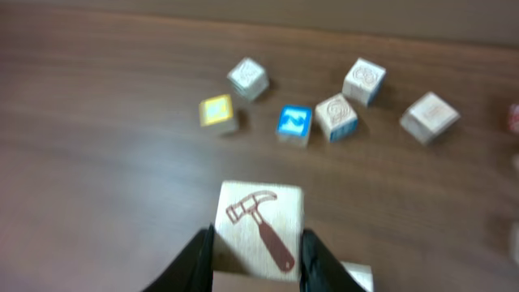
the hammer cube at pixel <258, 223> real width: 1.2 inches
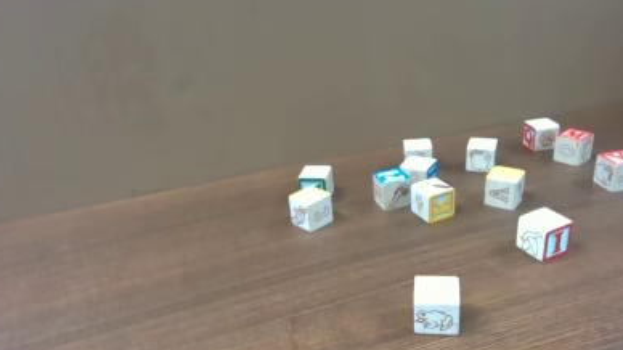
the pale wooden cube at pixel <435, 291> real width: 1.2 inches
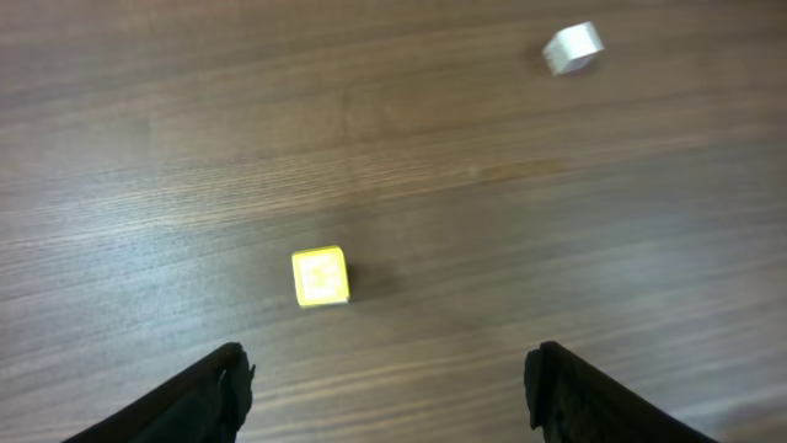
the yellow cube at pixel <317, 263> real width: 1.1 inches
